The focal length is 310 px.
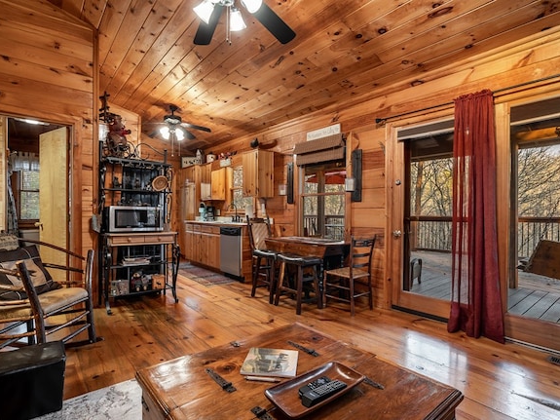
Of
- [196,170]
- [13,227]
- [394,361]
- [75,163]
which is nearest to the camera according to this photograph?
[394,361]

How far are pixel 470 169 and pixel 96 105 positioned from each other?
4.00 meters

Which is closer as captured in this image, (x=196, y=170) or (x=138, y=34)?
(x=138, y=34)

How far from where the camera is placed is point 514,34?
8.44 feet

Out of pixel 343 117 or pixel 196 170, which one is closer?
pixel 343 117

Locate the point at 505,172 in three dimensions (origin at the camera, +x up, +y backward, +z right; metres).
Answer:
(0.33, -2.77, 1.99)

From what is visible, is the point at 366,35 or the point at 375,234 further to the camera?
the point at 375,234

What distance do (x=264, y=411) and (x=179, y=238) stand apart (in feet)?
22.6

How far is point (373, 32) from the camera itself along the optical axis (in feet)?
9.28

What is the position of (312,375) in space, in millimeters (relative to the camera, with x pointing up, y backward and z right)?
(-662, -1249, 128)

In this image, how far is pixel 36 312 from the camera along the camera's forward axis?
6.74 ft

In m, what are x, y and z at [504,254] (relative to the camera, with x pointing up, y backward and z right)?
(-0.39, -2.77, 1.97)

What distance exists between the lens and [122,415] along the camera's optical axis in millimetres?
1701

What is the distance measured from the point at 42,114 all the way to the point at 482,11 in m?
4.11

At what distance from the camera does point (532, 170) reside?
10.8 feet

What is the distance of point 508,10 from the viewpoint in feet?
7.71

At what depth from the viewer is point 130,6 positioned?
2.98 metres

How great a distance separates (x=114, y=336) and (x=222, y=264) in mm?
2611

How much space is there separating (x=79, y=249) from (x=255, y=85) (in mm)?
2888

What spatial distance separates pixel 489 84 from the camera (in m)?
2.85

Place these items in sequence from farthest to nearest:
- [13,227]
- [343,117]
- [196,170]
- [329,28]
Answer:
1. [196,170]
2. [13,227]
3. [343,117]
4. [329,28]

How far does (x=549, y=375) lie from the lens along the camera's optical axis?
2164 millimetres

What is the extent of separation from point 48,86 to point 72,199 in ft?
3.92
